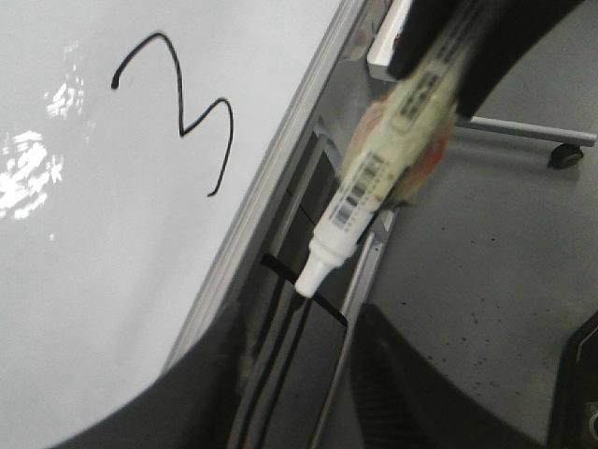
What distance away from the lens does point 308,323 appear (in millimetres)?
100

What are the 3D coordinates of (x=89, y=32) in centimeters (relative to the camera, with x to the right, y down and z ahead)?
(-12.4, -10.2, 27.5)

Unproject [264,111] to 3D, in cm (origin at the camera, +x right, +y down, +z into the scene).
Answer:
(-2.6, -6.9, 34.0)

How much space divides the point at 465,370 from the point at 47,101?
0.97m

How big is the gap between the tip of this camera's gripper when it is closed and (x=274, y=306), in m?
0.34

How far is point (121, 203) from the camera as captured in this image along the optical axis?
283 mm

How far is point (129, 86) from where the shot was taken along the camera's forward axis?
28.7cm

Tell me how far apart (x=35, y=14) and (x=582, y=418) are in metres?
0.90

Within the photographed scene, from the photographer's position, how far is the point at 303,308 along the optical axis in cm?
10.8

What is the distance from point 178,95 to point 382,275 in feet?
3.02

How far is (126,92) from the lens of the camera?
28.6cm

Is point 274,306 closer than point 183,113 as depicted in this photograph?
No

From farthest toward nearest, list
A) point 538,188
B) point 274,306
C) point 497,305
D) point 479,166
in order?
point 479,166
point 538,188
point 497,305
point 274,306

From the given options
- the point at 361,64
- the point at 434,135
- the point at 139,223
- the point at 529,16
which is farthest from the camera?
the point at 361,64

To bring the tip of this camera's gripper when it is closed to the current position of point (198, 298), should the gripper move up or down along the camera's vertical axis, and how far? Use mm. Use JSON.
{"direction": "down", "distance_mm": 29}

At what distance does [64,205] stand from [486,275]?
0.99 meters

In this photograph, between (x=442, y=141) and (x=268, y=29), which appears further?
(x=268, y=29)

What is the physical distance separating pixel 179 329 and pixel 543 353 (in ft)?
2.94

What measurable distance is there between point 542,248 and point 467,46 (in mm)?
1066

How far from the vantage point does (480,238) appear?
1.10m

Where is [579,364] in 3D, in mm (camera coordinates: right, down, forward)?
(492, 278, 816)

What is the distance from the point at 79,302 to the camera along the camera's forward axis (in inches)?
10.61

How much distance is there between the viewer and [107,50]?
0.920ft

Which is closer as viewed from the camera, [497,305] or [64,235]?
[64,235]

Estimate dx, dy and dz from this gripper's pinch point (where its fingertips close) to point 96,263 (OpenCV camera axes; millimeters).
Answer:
(-120, 1, 159)

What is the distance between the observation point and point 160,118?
29.7cm

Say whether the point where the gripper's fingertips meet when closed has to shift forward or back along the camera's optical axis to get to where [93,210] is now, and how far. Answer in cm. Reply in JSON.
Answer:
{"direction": "forward", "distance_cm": 15.9}
